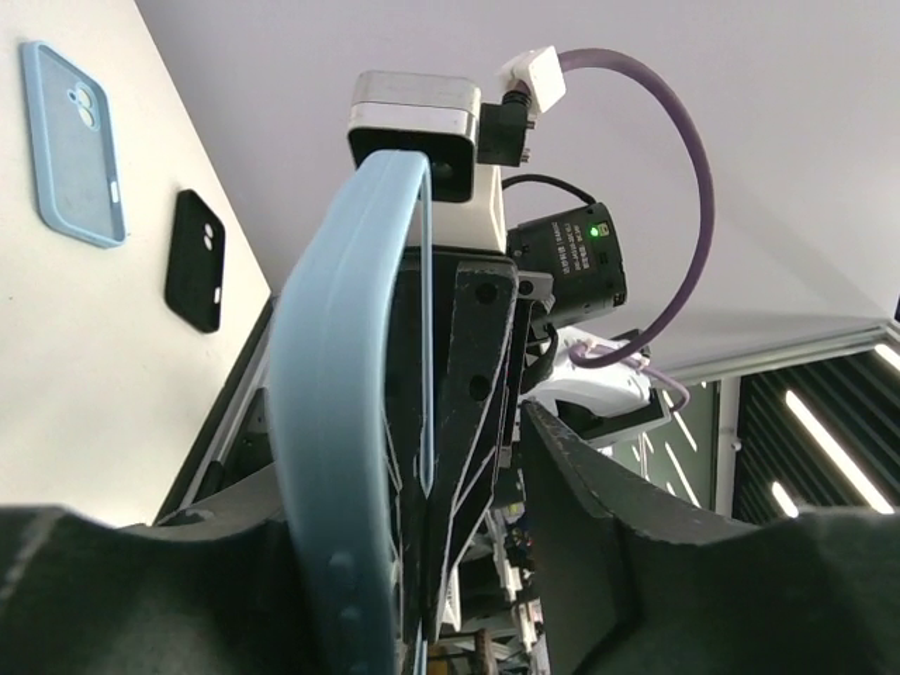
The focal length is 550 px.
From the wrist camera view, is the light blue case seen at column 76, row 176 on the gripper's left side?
yep
